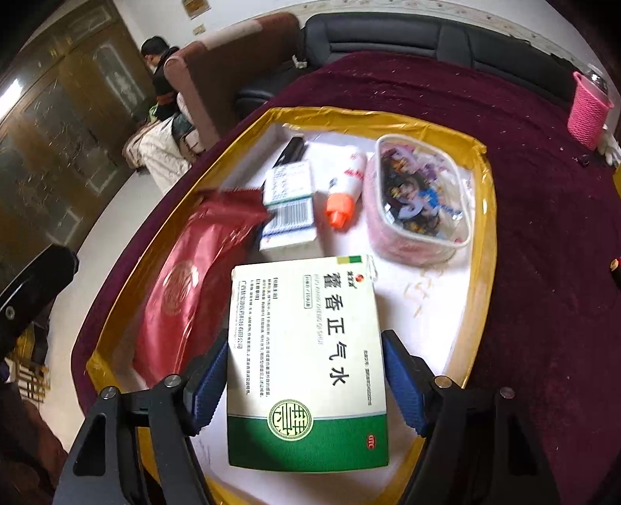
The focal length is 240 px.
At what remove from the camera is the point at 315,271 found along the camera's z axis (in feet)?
0.378

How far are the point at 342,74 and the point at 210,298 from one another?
442mm

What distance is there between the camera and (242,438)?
7.1cm

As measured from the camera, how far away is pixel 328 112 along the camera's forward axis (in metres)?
0.209

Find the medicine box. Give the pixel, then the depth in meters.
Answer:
(306,359), 0.091 meters

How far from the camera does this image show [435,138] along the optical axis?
0.170 m

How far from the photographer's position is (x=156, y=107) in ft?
3.527

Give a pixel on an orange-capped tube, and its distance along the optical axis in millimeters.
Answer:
(345,190), 175 millimeters

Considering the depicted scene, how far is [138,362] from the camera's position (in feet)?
0.438

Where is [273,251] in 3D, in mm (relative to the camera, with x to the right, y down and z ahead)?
(-22, -1, 145)

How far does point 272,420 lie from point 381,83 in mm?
448

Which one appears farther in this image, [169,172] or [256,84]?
[169,172]

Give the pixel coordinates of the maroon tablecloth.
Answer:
[545, 252]

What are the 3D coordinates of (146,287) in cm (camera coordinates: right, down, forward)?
(-13.7, 2.7, 16.5)

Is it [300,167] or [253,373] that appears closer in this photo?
[253,373]

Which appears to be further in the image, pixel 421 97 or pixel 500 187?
pixel 421 97

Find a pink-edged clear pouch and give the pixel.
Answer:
(420,201)

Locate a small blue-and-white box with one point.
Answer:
[289, 209]

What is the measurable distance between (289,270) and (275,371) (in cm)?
4.9

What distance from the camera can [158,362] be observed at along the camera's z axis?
130mm

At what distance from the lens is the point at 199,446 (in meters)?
0.112

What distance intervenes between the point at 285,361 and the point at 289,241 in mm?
73
